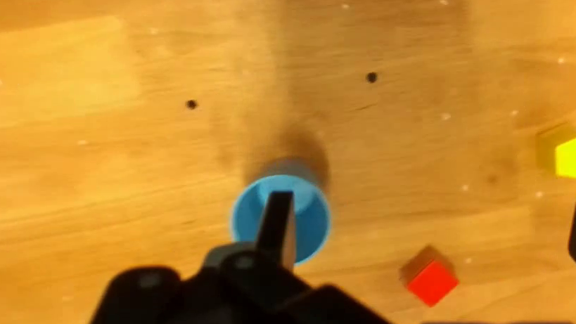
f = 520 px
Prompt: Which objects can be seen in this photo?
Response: A blue cup, a red block, part of a yellow block and a black gripper are in view on a wooden surface.

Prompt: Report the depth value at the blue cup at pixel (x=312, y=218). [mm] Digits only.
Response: 473

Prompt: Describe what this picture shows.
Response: A black gripper reaches over a blue cup on a wooden surface, with a red block to the lower right and a yellow block at the right edge.

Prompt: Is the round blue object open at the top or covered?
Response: It is open at the top.

